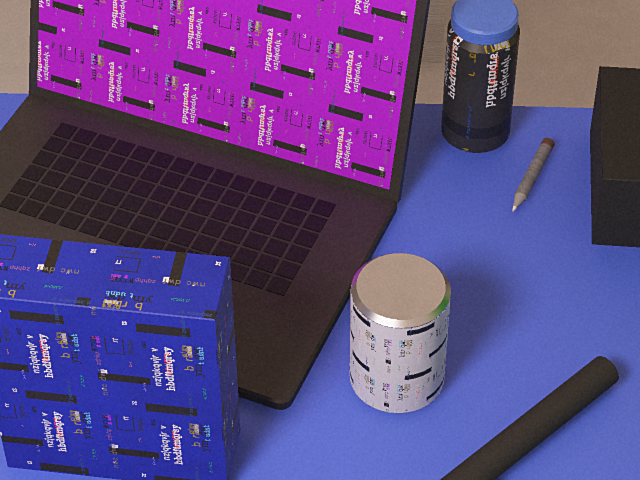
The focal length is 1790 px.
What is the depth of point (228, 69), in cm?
152.2
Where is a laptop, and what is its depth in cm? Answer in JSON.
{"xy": [223, 149], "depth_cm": 156.4}
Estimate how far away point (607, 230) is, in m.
1.487
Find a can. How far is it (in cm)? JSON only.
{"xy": [399, 332], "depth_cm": 130.6}
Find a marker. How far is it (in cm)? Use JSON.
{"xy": [533, 172], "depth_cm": 154.5}
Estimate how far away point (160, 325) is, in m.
1.200
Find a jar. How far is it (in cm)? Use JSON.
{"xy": [480, 74], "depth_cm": 150.2}
